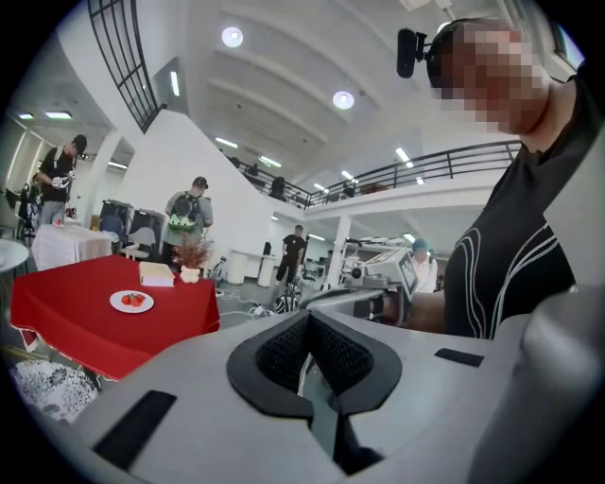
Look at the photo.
Query: Would the spot at (236, 123) be more than 37 ft from the camera in this shot?
Result: no
Query: Find the depth of the spot at (235, 323). I need it in feet. Just the number.
Result: 4.9
Query: Which one is farther, camera-wise: the spot at (263, 205) or the spot at (391, 159)?
Result: spot at (391, 159)
Query: 42 ft — is the spot at (252, 133) closer than that to the camera?
Result: yes
Query: Give the 3D distance separating the spot at (235, 323) and the spot at (252, 133). I need it in feet. Just the number.
Result: 23.4
Query: What's the distance from my viewpoint to the spot at (284, 136) in feet? Just the number.
Result: 17.7
